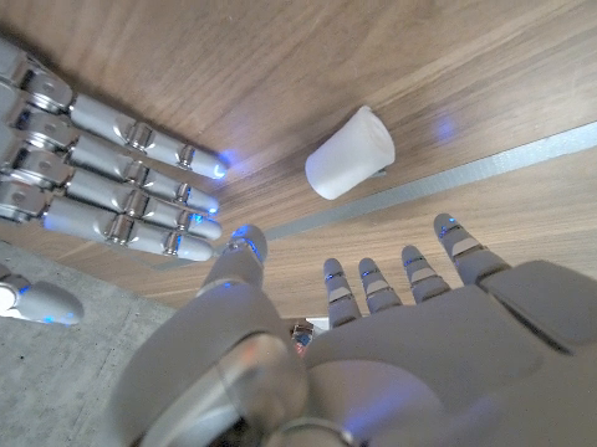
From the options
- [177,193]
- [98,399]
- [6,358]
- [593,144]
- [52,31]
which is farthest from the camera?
[98,399]

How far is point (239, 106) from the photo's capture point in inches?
7.38

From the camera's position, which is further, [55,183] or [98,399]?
[98,399]

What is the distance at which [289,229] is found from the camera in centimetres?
29.5

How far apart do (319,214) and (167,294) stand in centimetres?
49.9

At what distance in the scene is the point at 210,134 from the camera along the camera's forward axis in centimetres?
21.4

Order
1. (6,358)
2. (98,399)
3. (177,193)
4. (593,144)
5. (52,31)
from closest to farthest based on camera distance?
(593,144) → (52,31) → (177,193) → (6,358) → (98,399)

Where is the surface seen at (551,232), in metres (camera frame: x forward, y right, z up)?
(0.206, 0.211, -0.007)

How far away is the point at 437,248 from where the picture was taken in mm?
263

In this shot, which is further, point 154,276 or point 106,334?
point 106,334

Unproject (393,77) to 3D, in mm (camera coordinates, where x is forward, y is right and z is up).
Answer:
(146, 52, 72)

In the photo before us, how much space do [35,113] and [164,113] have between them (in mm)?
66

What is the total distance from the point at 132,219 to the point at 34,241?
0.427 m

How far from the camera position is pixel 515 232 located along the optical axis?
21.6 cm

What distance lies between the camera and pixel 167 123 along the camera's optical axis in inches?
8.49

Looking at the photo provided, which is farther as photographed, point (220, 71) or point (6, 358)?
point (6, 358)

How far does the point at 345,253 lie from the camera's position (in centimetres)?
31.2

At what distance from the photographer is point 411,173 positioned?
194 millimetres

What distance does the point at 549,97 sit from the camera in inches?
5.18

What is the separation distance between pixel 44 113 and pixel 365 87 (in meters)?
0.192

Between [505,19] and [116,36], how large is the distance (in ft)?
0.653

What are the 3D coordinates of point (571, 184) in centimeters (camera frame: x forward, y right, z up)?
(16.6, 18.4, 2.5)

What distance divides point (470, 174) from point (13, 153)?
0.278 meters
